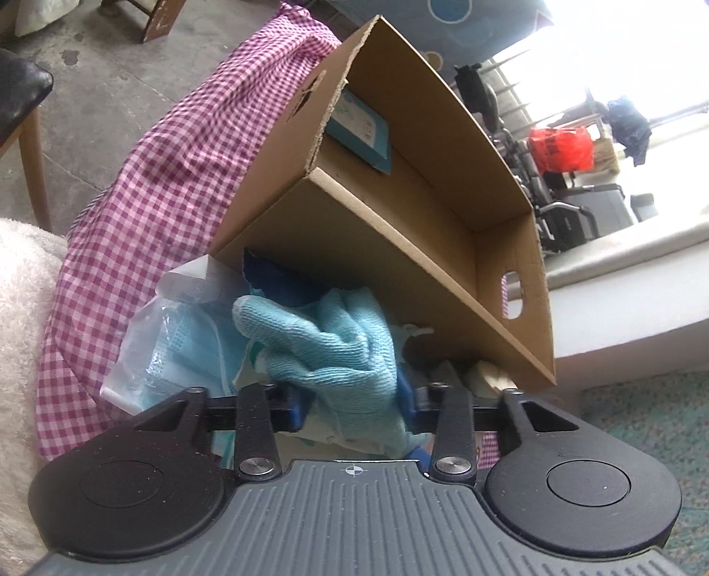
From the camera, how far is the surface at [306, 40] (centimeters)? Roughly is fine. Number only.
28
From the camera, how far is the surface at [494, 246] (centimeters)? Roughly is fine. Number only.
45
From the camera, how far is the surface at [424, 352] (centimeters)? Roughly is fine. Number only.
25
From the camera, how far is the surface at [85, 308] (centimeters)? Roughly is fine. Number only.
13
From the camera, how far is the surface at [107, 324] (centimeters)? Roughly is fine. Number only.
14
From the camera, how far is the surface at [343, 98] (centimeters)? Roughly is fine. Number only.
30
